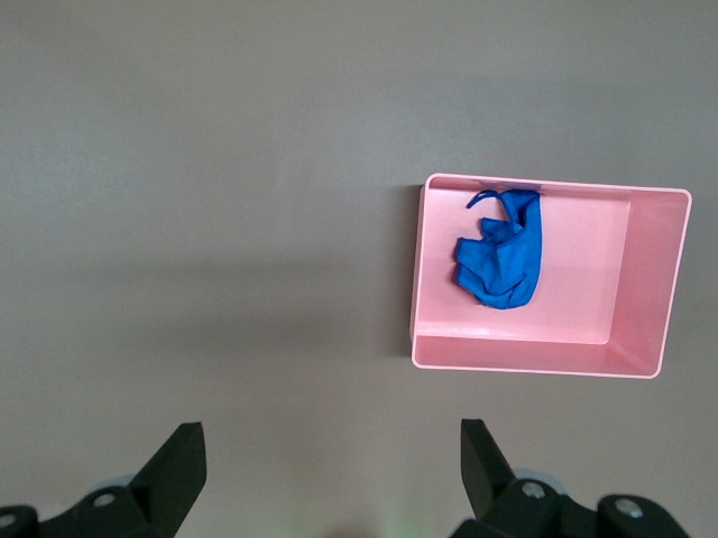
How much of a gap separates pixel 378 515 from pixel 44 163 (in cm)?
73.1

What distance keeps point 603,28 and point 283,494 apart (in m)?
0.828

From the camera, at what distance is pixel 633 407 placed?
0.671 meters

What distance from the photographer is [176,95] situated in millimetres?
587

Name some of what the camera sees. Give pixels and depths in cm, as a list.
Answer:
- pink bin (650,280): 57.3 cm

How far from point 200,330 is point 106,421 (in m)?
0.218

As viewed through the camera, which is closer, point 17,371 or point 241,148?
point 241,148

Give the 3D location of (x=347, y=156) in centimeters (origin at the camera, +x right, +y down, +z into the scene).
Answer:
(-2.0, -15.9, 60.3)

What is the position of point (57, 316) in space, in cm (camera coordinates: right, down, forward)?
(-45.3, 6.8, 64.0)

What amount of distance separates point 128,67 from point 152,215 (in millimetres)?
200

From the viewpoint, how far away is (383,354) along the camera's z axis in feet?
2.144

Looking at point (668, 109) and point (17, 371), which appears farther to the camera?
point (17, 371)

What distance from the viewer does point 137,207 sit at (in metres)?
0.613

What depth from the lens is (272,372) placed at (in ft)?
2.156

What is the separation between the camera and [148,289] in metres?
0.634

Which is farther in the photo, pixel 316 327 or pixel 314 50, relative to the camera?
pixel 316 327

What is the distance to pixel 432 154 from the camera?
60.3cm

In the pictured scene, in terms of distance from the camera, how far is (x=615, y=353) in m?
0.619
